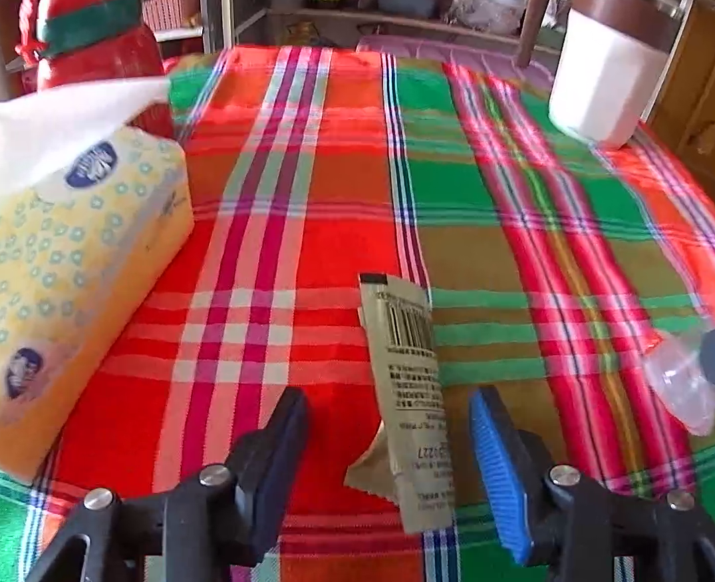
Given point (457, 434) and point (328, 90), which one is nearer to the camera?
point (457, 434)

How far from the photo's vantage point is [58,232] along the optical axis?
106 millimetres

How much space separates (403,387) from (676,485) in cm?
12.0

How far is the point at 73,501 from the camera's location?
97 millimetres

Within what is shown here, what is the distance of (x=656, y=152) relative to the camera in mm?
275

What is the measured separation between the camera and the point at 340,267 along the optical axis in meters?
0.17

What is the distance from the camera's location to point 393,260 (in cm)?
17.2

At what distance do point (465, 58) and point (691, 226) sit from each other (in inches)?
33.94

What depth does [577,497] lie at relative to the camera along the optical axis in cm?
6.5

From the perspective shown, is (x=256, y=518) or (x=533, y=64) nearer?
(x=256, y=518)

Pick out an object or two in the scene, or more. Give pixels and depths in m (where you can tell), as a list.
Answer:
- printed barcode (409, 329): 0.127 m
- green band (94, 39)

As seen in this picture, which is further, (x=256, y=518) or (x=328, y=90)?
(x=328, y=90)

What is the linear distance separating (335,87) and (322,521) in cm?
27.2

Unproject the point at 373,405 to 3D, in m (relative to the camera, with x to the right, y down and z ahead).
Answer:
(0.005, 0.037, 0.131)

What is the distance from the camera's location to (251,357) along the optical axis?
0.14 metres

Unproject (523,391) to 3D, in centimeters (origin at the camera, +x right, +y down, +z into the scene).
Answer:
(5.9, 3.6, 13.5)

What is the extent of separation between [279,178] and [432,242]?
0.09m

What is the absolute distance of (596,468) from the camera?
11.6 cm
